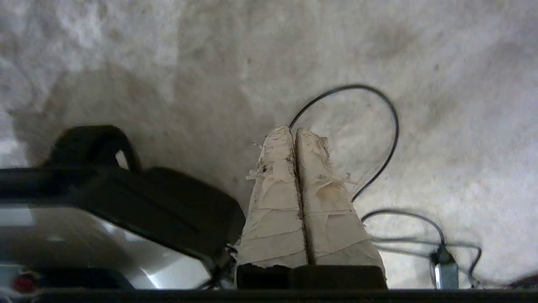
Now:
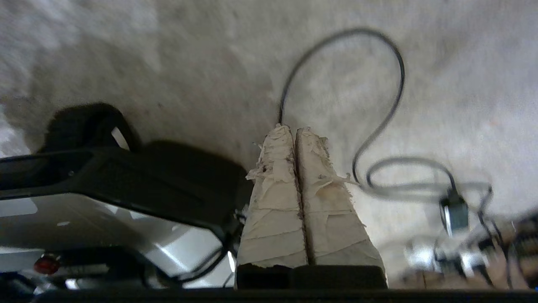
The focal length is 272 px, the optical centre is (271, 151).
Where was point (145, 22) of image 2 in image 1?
[166, 58]
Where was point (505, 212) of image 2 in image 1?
[494, 275]
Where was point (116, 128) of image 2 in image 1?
[120, 151]
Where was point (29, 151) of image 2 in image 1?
[28, 165]
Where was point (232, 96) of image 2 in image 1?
[236, 132]
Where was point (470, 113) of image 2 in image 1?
[459, 171]
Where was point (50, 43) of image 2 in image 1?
[74, 67]
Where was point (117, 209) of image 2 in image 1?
[113, 229]
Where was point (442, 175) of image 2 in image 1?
[432, 230]
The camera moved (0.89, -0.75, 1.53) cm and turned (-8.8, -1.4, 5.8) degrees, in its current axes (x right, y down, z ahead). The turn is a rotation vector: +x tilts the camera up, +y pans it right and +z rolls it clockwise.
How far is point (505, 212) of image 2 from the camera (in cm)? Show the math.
Same point in image 1: (494, 275)
Lens distortion: small
With the camera's turn undone = (494, 275) rotated by (8.8, 1.4, -5.8) degrees = (503, 207)
Shift in y = 207 - 212 = -5 px, too small to triangulate
Depth by eye: about 68.5 cm
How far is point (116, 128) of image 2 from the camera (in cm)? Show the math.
Same point in image 1: (120, 151)
Lens distortion: small
With the camera's turn undone = (120, 151) rotated by (8.8, 1.4, -5.8) degrees = (126, 124)
Shift in x = 126 - 116 = 10 px
Pixels from centre = 126 - 271 = -145 px
Depth = (focal length * move right - pixels from centre * move ahead) / shift = (272 * 0.89 - (-145) * 1.53) / 10 = (242.08 - (-221.85)) / 10 = 463.93 / 10 = 46.4 cm
